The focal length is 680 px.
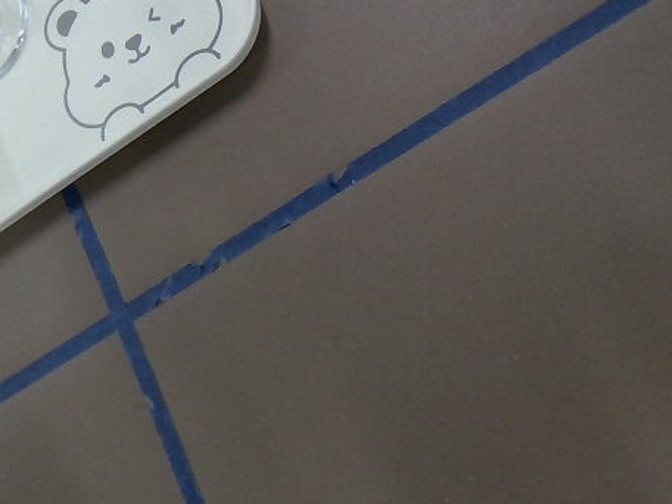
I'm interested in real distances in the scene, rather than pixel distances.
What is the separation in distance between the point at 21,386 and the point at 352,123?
223mm

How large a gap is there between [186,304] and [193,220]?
42 millimetres

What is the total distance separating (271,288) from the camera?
323 mm

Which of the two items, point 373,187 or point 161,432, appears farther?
point 161,432

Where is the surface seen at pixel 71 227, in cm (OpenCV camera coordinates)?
(-14.0, -1.3, 36.3)

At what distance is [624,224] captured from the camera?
274 mm

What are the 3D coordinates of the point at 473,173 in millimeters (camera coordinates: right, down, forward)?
(60, -35, 296)

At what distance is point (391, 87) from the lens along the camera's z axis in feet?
1.021

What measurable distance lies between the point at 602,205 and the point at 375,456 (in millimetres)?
143

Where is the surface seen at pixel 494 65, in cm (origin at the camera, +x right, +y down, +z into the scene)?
(7.0, -8.2, 29.6)

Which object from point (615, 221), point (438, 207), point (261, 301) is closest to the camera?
point (615, 221)

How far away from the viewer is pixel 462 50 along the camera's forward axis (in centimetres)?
30.2

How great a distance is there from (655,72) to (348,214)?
14.3cm

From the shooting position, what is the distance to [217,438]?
0.325 metres

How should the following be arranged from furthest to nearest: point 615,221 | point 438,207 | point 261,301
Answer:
point 261,301 → point 438,207 → point 615,221

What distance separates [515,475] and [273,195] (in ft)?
0.534

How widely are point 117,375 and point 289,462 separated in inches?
3.95

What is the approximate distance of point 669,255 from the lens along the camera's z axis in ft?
0.879

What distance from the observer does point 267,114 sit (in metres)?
0.331

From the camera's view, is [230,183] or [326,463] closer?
[326,463]

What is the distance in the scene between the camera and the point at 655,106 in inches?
10.77

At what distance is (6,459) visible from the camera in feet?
1.195
